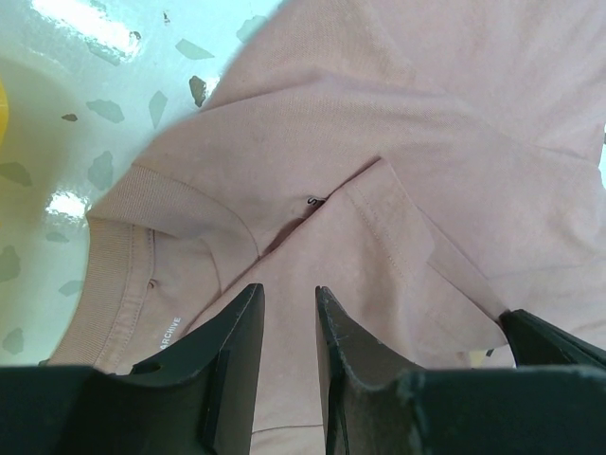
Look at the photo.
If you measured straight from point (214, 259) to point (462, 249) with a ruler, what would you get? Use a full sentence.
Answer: A string stretched from point (214, 259) to point (462, 249) would measure 164mm.
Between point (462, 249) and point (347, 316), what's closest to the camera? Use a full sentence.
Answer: Weighing point (462, 249) against point (347, 316) for camera distance, the nearer is point (347, 316).
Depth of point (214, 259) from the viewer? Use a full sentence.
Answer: In this image, the depth of point (214, 259) is roughly 189mm.
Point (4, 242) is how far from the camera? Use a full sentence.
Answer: From the lens, point (4, 242) is about 153mm away.
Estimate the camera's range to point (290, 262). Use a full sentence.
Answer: Looking through the camera, point (290, 262) is about 205mm away.
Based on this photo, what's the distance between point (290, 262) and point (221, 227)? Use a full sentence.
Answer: A string stretched from point (290, 262) to point (221, 227) would measure 44mm.
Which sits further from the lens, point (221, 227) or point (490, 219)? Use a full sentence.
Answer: Of point (490, 219) and point (221, 227), the more remote from the camera is point (490, 219).
